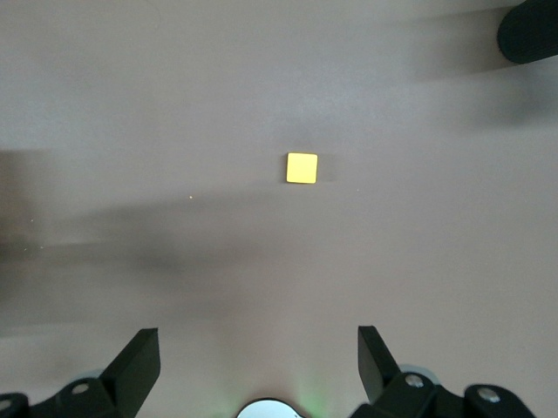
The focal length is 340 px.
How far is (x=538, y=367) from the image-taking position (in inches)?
27.49

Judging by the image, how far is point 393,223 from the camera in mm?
639

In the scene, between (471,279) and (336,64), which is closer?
(336,64)

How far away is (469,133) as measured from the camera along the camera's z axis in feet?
1.99

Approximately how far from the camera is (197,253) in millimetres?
654

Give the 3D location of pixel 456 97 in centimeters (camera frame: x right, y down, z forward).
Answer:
(31.1, -20.1, 59.4)

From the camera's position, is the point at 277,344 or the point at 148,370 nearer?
the point at 148,370

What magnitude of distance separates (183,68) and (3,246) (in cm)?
49.6

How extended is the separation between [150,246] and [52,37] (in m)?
0.40

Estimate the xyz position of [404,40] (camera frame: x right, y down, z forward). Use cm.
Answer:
(21.2, -29.3, 57.6)

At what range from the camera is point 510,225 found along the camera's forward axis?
0.64 meters

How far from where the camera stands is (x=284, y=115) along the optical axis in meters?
0.60

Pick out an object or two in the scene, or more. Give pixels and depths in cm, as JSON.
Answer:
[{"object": "block", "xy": [302, 166], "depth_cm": 57.2}]

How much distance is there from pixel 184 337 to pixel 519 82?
31.23 inches

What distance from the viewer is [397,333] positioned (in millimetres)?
685

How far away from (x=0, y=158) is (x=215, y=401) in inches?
25.19

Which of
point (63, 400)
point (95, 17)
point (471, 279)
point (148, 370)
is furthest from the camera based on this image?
point (471, 279)

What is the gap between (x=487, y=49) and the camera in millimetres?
578
